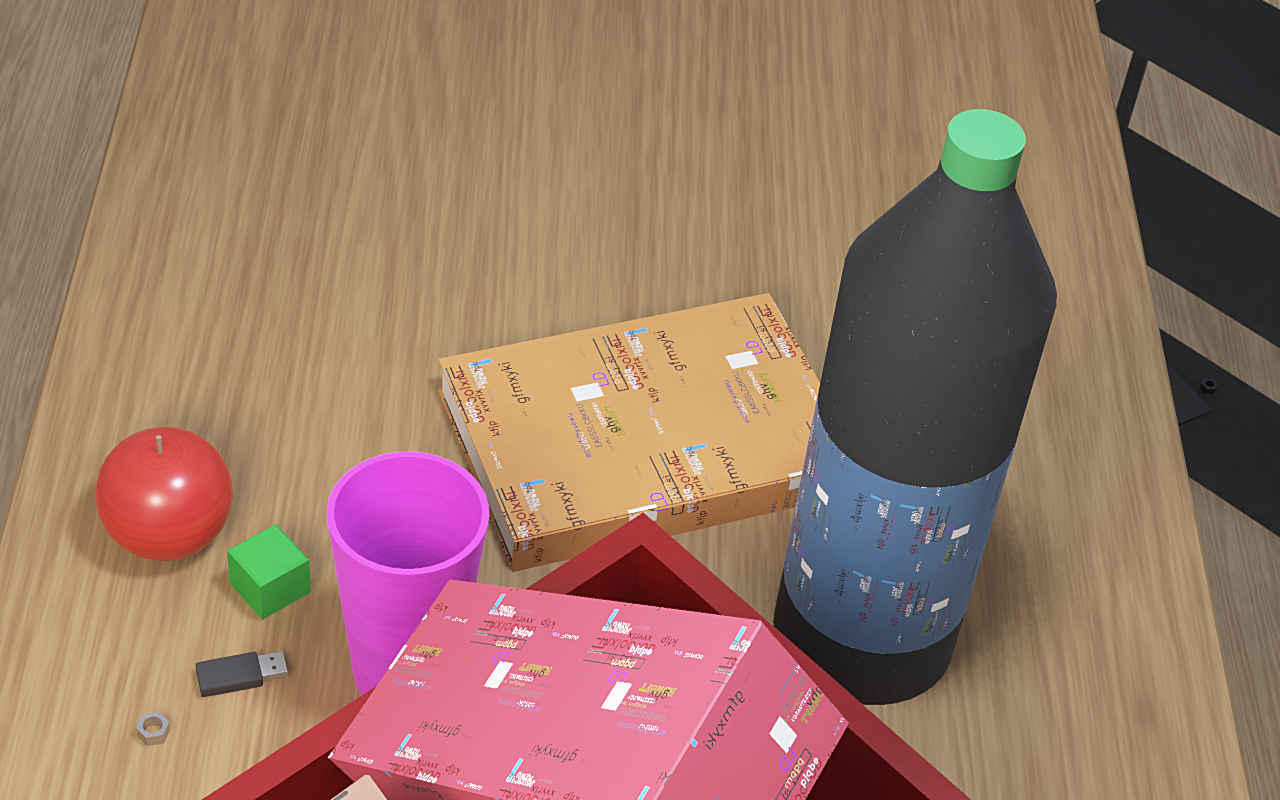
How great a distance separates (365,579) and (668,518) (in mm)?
203

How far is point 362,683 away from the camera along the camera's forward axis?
3.442ft

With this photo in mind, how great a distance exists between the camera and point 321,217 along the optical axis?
1.279 meters

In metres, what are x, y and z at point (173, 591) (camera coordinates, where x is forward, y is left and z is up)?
(1.091, 0.221, -0.091)

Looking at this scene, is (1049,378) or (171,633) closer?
(171,633)

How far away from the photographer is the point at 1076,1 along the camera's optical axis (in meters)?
1.477

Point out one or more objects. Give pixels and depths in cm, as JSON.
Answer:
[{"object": "cup", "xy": [401, 533], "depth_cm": 104.0}, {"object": "block", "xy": [269, 571], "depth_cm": 106.9}]

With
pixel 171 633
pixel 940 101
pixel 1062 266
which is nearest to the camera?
pixel 171 633

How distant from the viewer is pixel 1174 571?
1.151 m

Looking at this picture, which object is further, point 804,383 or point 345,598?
point 804,383

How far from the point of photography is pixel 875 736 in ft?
3.198

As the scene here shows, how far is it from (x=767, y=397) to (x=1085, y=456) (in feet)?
0.563

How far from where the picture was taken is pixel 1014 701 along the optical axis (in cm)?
108.7

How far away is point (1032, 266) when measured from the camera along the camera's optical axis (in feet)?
3.002

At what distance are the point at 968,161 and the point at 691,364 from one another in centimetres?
33.6

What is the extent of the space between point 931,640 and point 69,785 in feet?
1.284

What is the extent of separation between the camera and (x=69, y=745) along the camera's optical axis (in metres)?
1.027

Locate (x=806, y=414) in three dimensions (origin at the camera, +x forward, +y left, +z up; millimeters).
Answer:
(1172, -85, -7)
